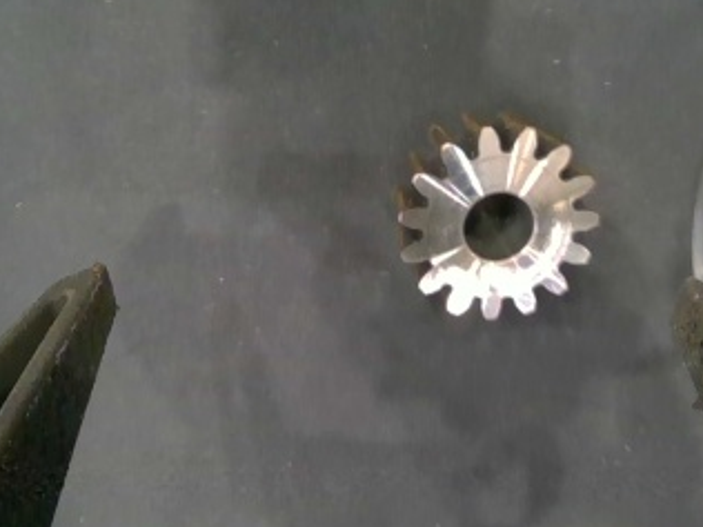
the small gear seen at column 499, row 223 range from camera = 159 millimeters
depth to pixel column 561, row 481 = 205 millimeters
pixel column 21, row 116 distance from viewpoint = 167 millimeters
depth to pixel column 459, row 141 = 172 millimeters
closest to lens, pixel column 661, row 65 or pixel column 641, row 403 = Pixel column 661, row 65
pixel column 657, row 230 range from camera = 180 millimeters
